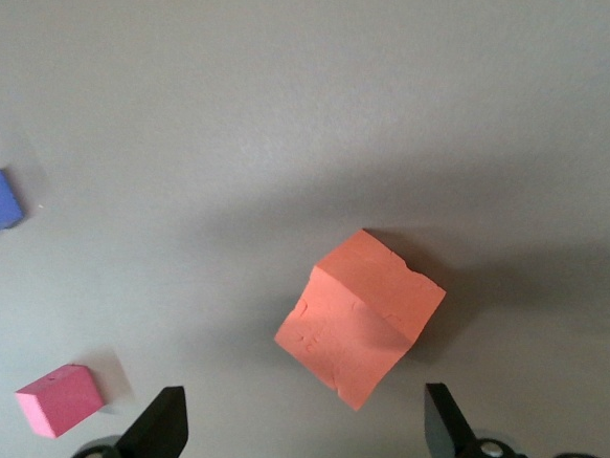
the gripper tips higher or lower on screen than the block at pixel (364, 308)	lower
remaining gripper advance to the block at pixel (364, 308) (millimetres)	23
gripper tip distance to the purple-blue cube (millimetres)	358
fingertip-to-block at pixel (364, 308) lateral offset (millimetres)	right 25
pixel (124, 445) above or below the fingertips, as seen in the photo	below
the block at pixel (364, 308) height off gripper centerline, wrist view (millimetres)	up 28
